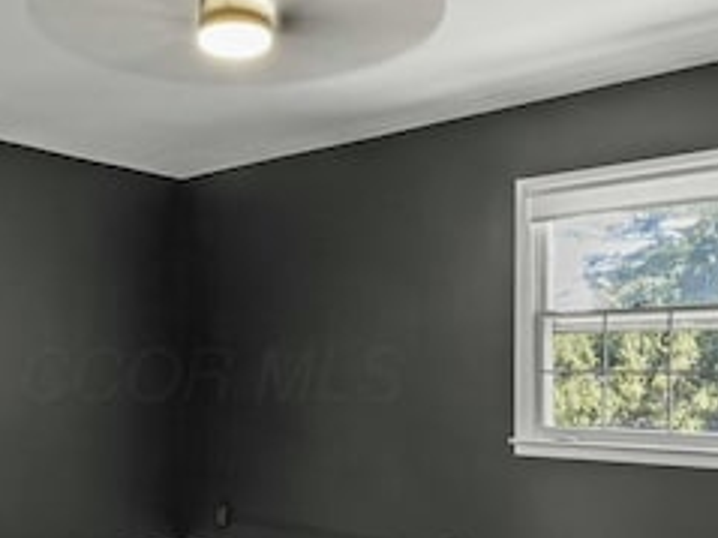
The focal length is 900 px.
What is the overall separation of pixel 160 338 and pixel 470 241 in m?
2.12

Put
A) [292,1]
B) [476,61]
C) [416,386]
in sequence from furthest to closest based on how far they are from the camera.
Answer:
[416,386] → [476,61] → [292,1]

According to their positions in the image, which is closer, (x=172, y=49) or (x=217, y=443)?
(x=172, y=49)

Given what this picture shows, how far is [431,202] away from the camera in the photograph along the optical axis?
4814 millimetres

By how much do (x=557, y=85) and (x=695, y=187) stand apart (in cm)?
76

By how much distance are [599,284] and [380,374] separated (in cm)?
121

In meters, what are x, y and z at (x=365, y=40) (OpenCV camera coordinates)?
(-0.01, -0.87, 3.66)

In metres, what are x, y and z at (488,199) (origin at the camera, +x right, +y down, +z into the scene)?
(0.60, -0.32, 4.64)

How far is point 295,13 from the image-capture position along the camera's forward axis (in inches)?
132

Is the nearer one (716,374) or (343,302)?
(716,374)

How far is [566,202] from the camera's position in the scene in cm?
441

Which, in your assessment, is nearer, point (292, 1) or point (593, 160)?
point (292, 1)

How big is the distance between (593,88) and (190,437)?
10.2 ft

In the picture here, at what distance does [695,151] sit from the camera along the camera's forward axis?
4.11m

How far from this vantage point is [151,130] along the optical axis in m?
4.82

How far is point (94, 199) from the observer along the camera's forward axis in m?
5.30

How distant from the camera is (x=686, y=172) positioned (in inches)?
162

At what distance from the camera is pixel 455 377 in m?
4.64

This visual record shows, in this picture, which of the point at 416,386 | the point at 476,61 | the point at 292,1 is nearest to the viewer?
the point at 292,1

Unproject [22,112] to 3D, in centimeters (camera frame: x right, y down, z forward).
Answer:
(-169, -78, 439)

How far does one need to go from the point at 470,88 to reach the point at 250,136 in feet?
4.21

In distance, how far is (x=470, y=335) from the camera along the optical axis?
15.1ft

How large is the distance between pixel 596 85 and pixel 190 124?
6.41 feet
